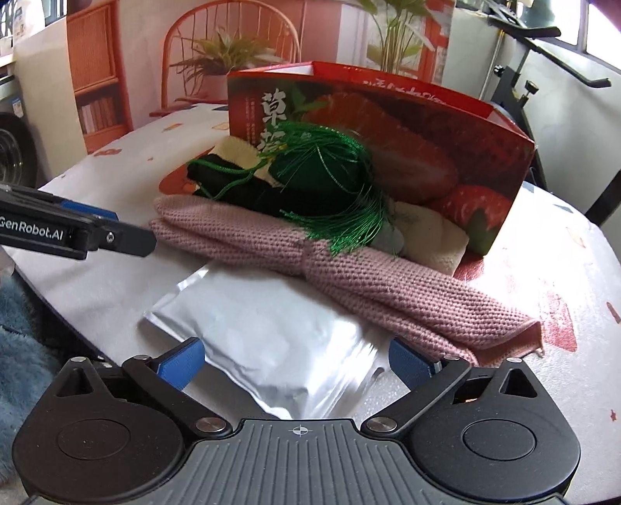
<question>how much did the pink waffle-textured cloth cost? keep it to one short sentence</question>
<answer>i can't tell its price from the photo.</answer>
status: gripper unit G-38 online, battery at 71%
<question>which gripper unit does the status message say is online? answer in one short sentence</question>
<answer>the gripper unit online is G-38.</answer>
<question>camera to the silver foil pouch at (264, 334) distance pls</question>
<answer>17.5 centimetres.</answer>
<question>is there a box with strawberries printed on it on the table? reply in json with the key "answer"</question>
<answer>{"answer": "yes"}</answer>
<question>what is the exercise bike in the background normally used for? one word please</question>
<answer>exercise</answer>
